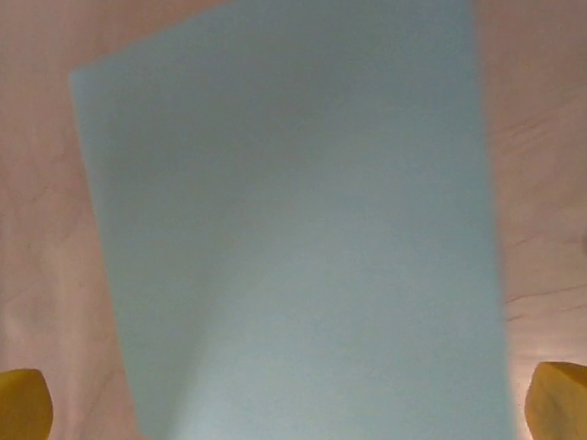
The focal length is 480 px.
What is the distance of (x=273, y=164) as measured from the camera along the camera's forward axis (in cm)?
16.9

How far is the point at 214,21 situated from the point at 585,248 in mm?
138

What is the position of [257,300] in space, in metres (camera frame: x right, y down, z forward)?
(-0.014, 0.031, 0.187)

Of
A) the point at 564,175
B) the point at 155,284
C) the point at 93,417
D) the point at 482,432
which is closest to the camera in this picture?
the point at 564,175

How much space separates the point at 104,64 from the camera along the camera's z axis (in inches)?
8.45

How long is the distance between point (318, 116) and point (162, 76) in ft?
0.255

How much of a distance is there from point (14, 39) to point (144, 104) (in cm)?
11.8

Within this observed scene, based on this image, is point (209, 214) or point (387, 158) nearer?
point (387, 158)

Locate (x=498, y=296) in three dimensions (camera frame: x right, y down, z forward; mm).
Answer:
(56, 21, 133)

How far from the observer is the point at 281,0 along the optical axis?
0.504ft

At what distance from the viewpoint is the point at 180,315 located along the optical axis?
0.716 feet

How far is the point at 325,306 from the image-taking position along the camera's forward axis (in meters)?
0.168

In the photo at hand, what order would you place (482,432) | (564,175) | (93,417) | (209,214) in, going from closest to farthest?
(564,175)
(482,432)
(209,214)
(93,417)

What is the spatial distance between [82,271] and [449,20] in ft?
0.739

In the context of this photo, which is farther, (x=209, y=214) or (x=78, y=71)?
(x=78, y=71)

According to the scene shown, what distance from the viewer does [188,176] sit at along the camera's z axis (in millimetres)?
196

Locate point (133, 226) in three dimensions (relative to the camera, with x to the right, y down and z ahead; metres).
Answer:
(-0.076, 0.003, 0.226)

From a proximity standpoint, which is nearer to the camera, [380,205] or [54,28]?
[380,205]

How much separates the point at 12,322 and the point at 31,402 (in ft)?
0.960

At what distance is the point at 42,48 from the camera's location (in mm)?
244

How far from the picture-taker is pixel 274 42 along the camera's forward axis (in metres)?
0.159

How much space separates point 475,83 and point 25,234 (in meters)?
0.279

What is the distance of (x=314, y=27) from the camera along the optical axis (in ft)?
0.488
